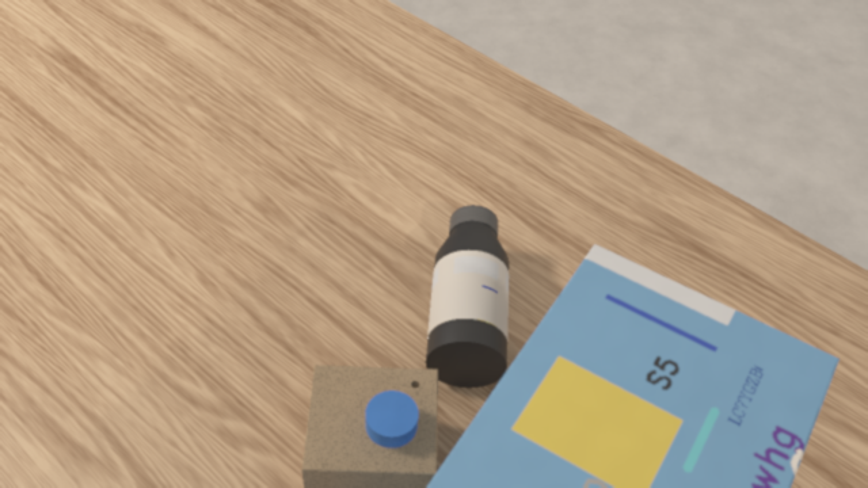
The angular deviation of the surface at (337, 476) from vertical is 2°.
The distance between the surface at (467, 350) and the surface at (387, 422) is 3 inches.
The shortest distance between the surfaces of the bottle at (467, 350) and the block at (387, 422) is 1 inch.
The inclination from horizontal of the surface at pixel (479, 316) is 12°.
